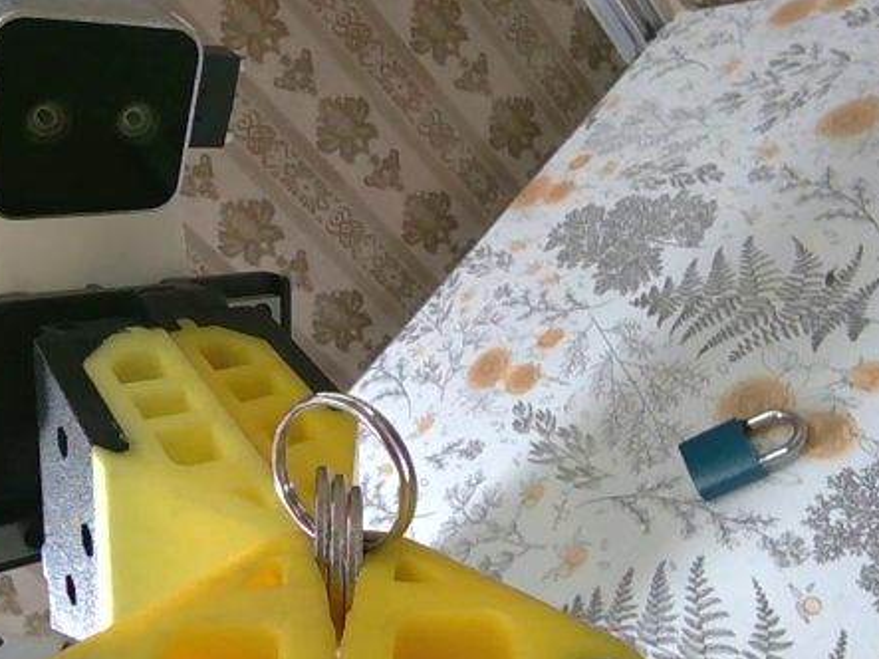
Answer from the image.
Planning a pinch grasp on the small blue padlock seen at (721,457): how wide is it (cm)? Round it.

3 centimeters

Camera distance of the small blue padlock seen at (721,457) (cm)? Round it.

41 centimeters

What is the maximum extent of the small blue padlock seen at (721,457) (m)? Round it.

0.06 meters

